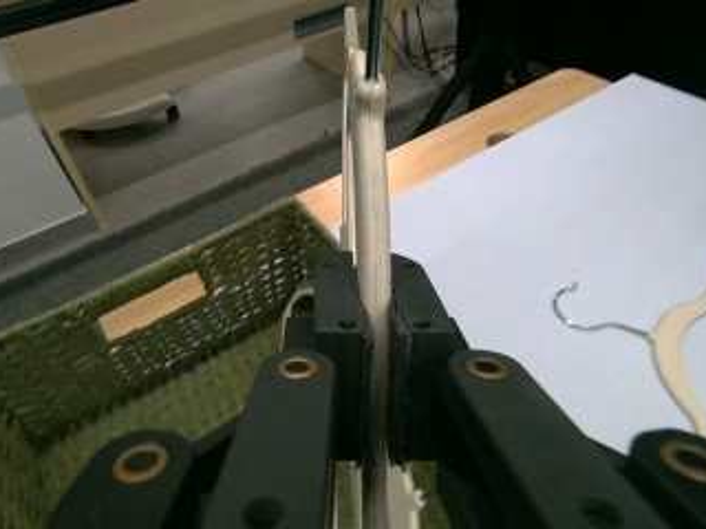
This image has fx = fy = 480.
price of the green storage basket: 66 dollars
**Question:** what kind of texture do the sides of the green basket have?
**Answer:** woven, with small gaps

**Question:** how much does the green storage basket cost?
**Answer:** the green storage basket costs 66 dollars.

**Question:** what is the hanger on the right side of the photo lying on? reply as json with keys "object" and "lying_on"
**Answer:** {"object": "hanger", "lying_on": "white surface"}

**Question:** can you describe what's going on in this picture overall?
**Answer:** a black gripper is holding a pale, thin item upright in the middle of the view. there's a green basket on the left and a white surface with a light-coloured hanger on the right. behind them you can see some pale furniture, a grey floor and a dark area with cables.

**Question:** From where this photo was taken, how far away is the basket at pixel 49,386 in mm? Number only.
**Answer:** 330

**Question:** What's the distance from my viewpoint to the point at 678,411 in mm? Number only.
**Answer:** 380

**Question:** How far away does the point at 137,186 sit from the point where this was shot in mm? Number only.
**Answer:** 1553

